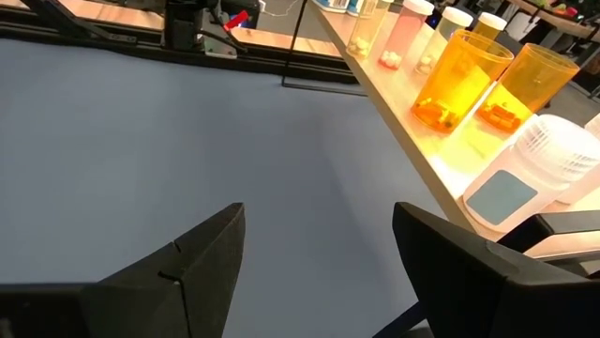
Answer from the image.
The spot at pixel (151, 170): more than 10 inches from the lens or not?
yes

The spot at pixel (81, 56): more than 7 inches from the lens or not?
yes

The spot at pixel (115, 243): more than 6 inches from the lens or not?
yes

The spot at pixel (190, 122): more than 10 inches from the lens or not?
yes

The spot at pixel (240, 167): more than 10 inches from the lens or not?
yes

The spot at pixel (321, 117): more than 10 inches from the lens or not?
yes

